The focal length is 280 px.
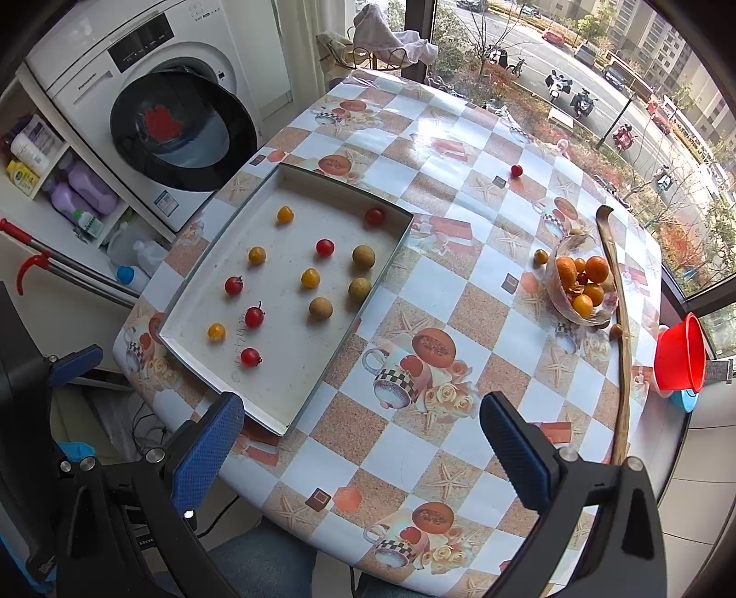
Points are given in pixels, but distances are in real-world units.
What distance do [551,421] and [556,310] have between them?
0.147m

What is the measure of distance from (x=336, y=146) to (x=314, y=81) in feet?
2.768

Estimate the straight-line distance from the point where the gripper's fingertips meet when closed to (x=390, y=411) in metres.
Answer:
0.179

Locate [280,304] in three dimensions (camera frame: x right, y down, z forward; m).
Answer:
(-0.093, -0.012, 0.321)

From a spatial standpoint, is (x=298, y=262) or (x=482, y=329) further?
(x=298, y=262)

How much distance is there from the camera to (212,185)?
2.458ft

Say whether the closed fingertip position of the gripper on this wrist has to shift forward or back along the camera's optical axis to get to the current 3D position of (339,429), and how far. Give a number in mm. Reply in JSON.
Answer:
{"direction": "forward", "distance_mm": 159}

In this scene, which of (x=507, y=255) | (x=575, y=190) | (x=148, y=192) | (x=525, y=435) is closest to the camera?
(x=525, y=435)

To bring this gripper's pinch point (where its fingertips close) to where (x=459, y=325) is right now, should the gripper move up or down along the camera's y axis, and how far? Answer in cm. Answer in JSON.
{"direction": "up", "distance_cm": 2.4}

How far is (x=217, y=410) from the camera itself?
9.1 centimetres

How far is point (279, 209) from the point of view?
35.9 cm

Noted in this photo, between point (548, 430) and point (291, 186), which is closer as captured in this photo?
point (548, 430)

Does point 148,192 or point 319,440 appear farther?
point 148,192

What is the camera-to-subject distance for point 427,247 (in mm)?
341

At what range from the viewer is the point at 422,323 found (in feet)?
1.038

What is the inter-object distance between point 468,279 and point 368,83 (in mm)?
462

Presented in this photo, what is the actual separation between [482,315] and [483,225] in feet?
0.425

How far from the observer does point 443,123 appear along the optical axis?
40.7cm

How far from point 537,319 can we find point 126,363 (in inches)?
22.67

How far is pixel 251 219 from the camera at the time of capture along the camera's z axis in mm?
357

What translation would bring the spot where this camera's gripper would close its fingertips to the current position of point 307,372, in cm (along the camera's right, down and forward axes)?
(-5.9, 2.7, 17.2)

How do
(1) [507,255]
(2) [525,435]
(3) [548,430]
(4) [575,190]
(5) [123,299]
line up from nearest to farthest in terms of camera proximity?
(2) [525,435] → (3) [548,430] → (1) [507,255] → (4) [575,190] → (5) [123,299]

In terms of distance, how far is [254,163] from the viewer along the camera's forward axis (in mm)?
391

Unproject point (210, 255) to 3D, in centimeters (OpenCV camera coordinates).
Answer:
(-19.2, -7.5, 32.1)

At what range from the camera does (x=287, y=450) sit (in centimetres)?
28.0

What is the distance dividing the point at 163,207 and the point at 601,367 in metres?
1.295

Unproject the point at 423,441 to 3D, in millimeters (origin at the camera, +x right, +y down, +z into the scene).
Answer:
(69, 139, 282)
